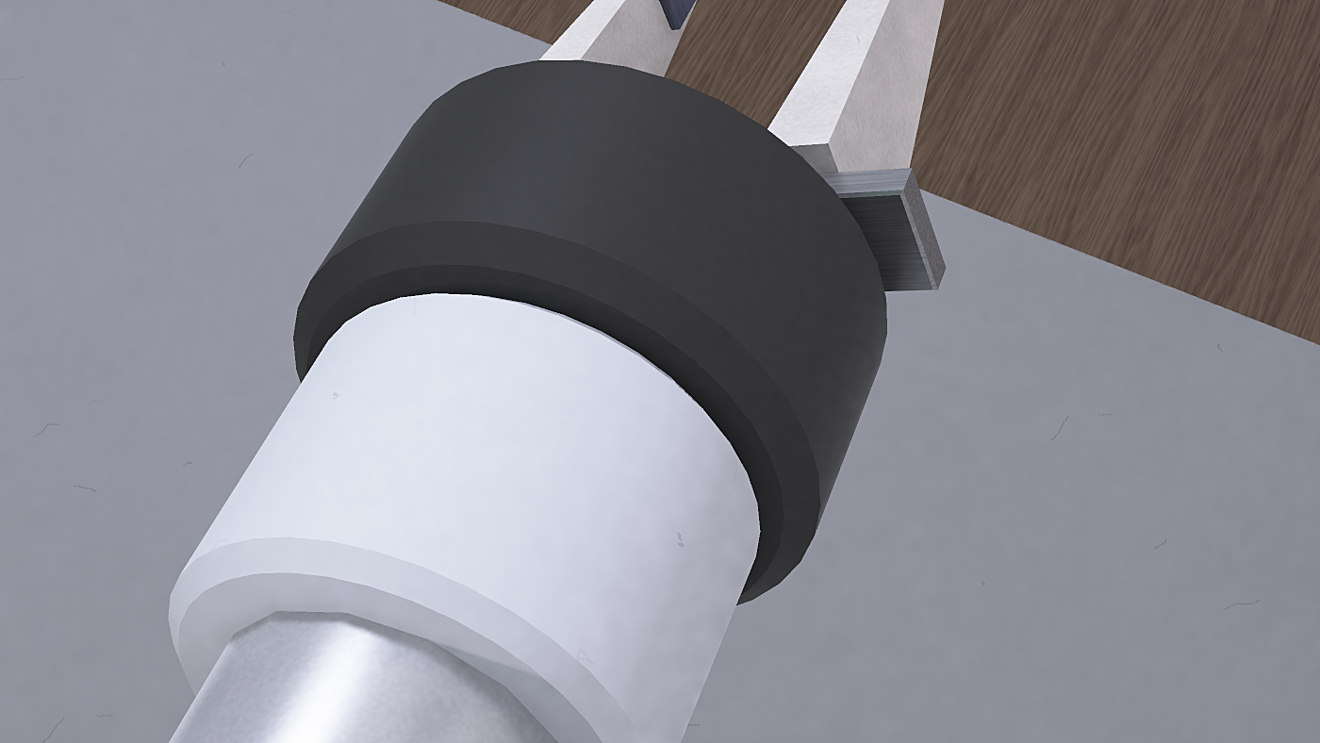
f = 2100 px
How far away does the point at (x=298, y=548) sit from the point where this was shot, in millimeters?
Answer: Looks like 251 millimetres.
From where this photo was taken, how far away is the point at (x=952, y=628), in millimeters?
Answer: The point at (x=952, y=628) sits about 637 millimetres away.
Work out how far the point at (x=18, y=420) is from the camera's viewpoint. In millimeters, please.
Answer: The point at (x=18, y=420) sits about 676 millimetres away.
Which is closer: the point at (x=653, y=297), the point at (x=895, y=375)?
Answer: That's the point at (x=653, y=297).
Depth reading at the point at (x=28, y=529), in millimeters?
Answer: It's about 656 millimetres away.
